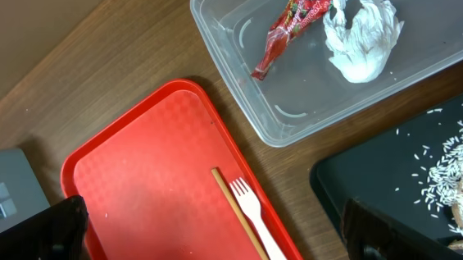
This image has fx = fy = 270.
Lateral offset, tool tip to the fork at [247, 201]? Right 1.7 in.
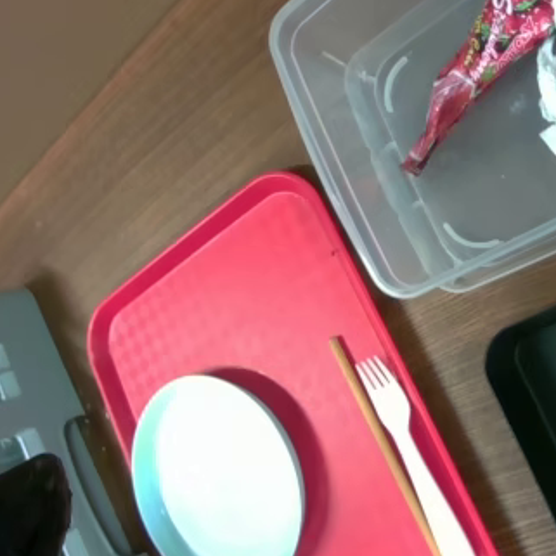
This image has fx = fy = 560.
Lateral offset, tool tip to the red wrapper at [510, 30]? Right 4.1 in.
